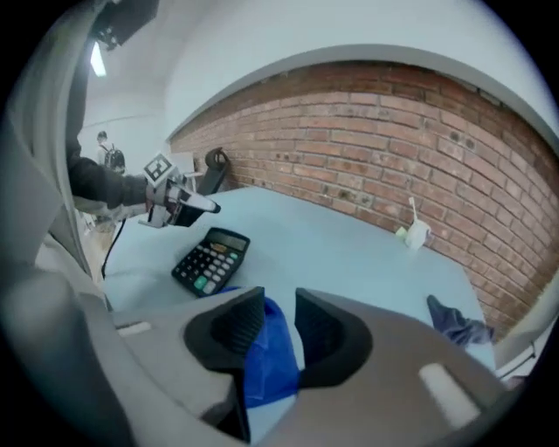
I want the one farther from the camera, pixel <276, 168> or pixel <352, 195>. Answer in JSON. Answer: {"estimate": "pixel <276, 168>"}
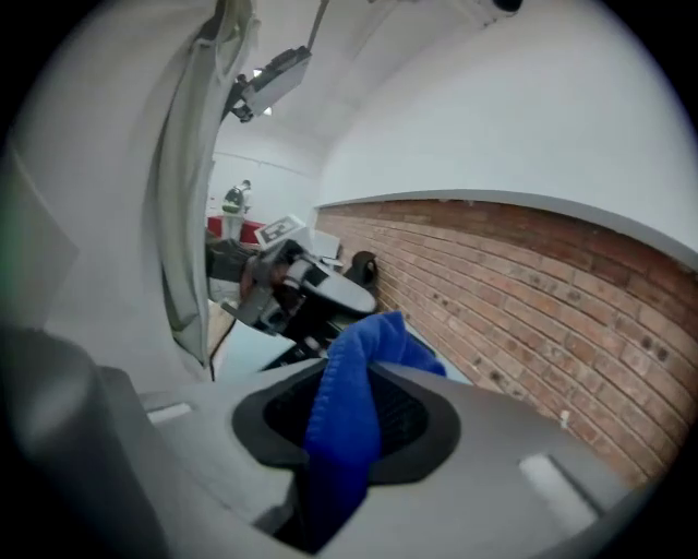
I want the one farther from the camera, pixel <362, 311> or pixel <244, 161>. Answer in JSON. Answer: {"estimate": "pixel <244, 161>"}
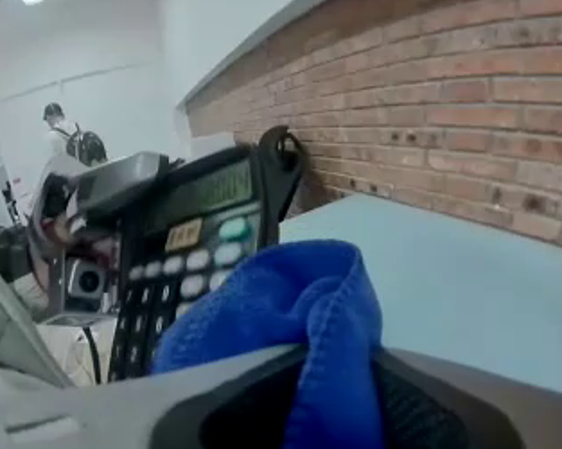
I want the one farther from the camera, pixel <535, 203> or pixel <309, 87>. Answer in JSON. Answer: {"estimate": "pixel <309, 87>"}
